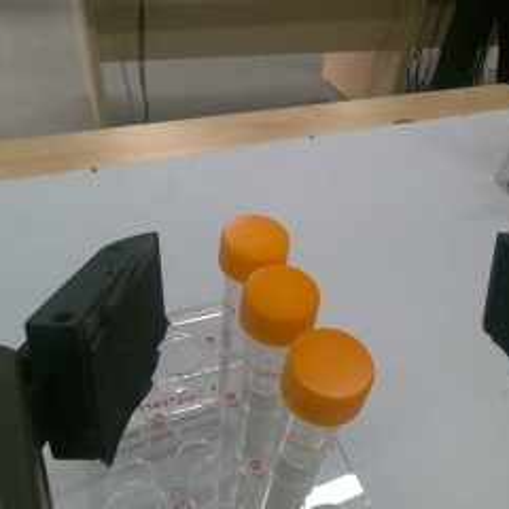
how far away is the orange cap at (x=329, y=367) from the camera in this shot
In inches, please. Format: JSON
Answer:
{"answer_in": 4.1}
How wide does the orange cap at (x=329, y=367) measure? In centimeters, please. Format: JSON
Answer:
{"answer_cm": 2.0}
